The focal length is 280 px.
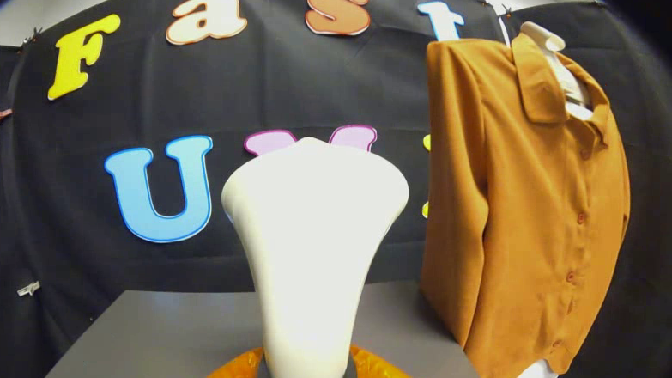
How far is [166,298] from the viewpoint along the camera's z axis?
0.356m

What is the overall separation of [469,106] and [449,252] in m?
0.177

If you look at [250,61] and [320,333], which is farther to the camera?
[250,61]

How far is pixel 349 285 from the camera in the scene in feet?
0.373

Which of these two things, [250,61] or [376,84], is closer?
[250,61]

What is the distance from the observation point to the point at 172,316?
313 millimetres

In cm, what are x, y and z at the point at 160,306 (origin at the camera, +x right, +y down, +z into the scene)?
(-26.8, 19.9, 33.4)

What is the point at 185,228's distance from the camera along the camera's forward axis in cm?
69.2

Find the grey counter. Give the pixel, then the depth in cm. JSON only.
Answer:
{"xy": [156, 338], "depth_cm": 26.3}

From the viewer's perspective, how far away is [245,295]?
379mm

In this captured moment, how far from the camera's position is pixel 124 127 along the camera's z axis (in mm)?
597

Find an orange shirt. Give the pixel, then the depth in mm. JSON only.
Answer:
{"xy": [526, 199], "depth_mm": 255}

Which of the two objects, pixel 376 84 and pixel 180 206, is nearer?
pixel 180 206

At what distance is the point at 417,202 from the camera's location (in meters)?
0.857

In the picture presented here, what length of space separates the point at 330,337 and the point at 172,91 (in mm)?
783

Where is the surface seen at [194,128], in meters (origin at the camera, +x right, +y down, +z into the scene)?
(-0.368, -0.197, 0.667)

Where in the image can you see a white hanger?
(552, 52)

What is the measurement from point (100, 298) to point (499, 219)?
1067 millimetres

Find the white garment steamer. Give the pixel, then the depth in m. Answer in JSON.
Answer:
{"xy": [311, 251], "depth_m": 0.113}

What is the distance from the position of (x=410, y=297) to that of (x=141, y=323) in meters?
0.401

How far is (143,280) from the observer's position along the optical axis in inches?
25.97
